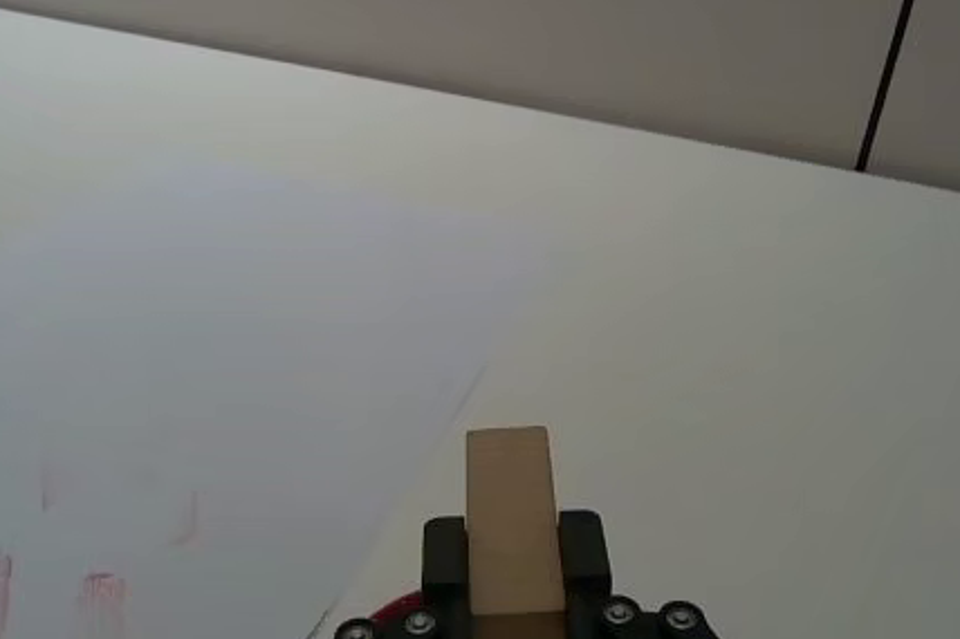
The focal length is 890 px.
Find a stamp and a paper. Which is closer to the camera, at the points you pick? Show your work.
Stamp: pixel (514, 550), depth: about 16.9 cm
Paper: pixel (155, 359), depth: about 31.3 cm
Compare the depths: 16.9 < 31.3
Answer: stamp
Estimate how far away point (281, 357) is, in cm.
31.7
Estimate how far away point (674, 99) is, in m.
0.456
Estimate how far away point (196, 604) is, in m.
0.236
